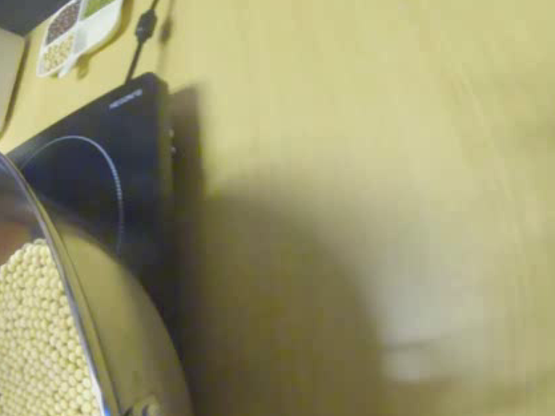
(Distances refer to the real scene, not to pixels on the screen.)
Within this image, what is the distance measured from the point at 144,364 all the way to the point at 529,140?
257 mm

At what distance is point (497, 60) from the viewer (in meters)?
0.26

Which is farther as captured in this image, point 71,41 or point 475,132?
point 71,41

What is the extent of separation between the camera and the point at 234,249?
1.019 ft

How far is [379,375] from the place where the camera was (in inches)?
9.44

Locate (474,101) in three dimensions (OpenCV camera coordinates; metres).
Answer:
(0.133, -0.083, 0.257)

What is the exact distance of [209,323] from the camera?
0.30 metres

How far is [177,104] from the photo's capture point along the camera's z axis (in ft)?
1.24

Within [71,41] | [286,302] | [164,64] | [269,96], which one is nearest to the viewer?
[286,302]

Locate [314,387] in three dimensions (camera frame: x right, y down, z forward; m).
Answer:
(0.028, 0.131, 0.256)

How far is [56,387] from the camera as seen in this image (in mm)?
188

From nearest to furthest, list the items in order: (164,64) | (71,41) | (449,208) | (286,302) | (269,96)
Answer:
(449,208) → (286,302) → (269,96) → (164,64) → (71,41)

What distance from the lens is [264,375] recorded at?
0.27 metres

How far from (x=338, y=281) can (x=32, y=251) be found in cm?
19.0

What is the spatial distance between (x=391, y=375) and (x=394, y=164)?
150 mm

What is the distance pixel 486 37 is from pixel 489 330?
22.8 centimetres

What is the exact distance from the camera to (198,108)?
14.34 inches

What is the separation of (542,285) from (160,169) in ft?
0.88

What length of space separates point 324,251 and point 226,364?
0.12 meters

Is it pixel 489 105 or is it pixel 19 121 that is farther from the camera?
pixel 19 121

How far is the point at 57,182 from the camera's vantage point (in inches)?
13.49

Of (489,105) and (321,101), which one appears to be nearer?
(489,105)

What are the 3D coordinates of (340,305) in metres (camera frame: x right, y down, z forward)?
(0.041, 0.069, 0.264)
